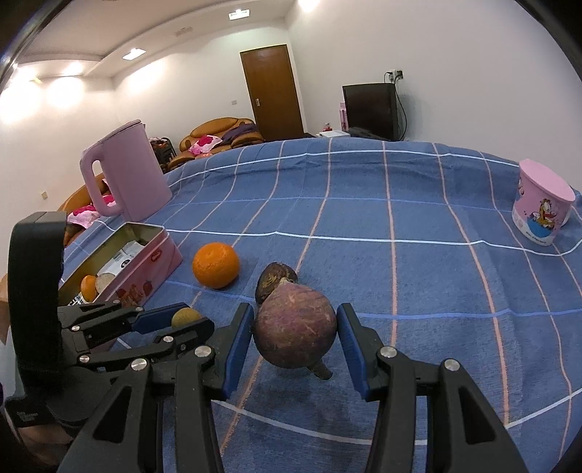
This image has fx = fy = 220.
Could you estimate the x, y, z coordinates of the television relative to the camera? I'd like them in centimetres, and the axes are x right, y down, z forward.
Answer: 59.5, -112.2, 137.5
